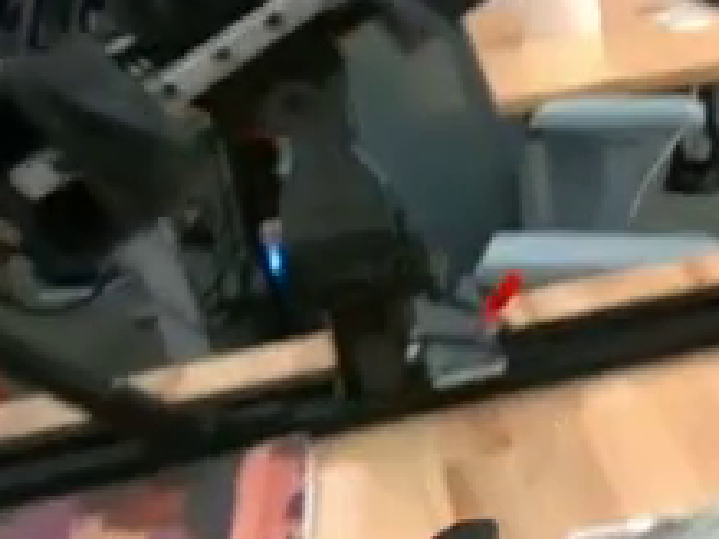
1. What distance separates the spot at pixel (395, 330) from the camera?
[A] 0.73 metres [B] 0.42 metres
A
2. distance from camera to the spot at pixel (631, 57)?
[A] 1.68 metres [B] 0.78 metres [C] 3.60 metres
A
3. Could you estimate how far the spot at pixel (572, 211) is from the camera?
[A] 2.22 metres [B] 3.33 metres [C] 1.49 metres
C
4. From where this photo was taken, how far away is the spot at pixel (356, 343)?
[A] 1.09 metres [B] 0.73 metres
B
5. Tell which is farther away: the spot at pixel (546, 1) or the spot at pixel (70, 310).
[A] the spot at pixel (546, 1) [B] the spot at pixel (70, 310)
B
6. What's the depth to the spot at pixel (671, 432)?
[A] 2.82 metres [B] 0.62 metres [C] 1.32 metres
B
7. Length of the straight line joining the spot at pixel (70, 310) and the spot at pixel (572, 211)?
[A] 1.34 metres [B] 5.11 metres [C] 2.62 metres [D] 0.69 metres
A
